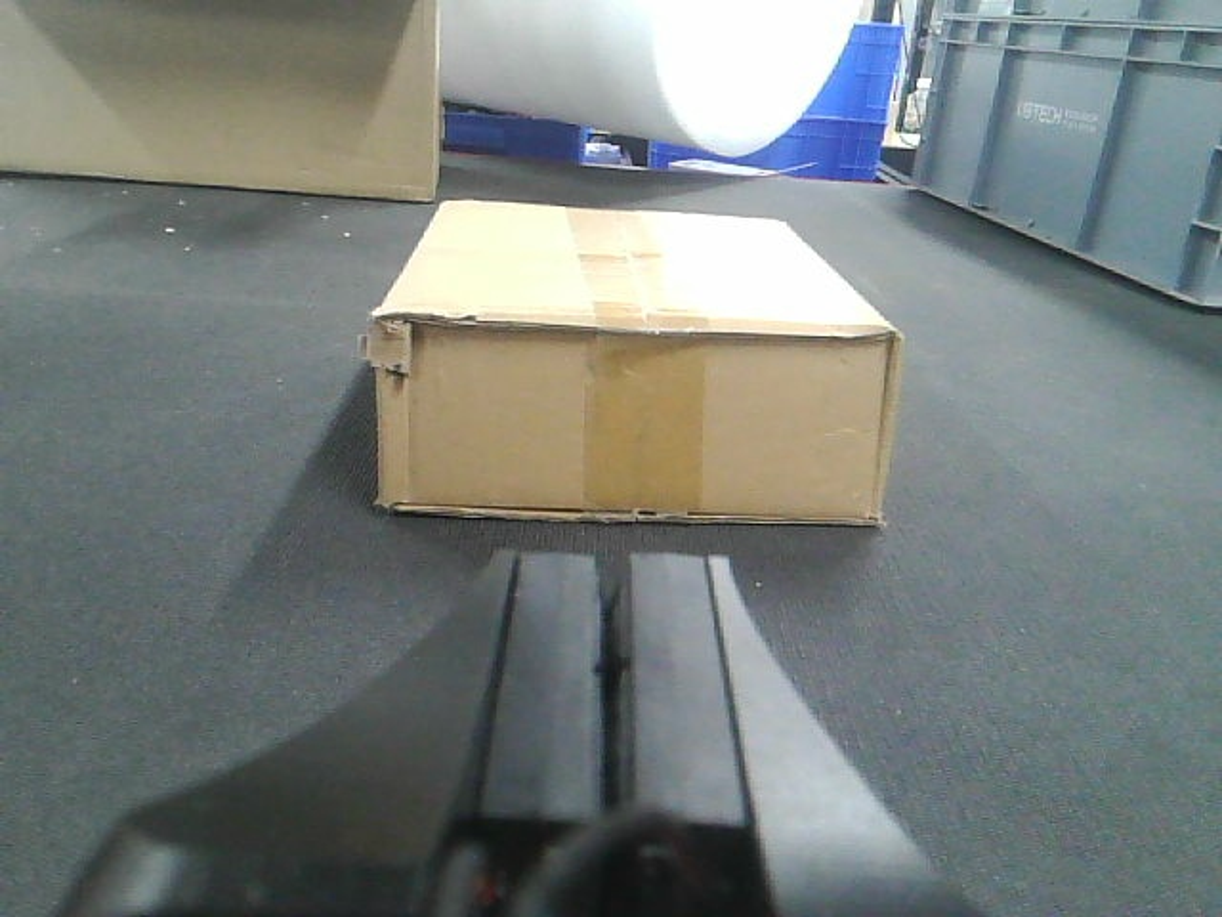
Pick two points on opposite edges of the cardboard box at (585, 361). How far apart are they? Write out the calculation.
True size ≈ 22.5 cm
Endpoints: (366, 353), (899, 374)
Apparent size = √((899 - 366)² + (374 - 353)²) = 533 px
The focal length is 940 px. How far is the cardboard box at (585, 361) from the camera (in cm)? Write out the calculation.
Depth = focal length × true size / apparent size = 940 × 22.5 / 533 = 39.7 cm
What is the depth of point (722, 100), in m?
1.165
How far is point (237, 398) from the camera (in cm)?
50.8
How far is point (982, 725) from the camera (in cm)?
31.6
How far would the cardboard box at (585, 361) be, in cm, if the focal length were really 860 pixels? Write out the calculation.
Depth = focal length × true size / apparent size = 860 × 22.5 / 533 = 36.3 cm
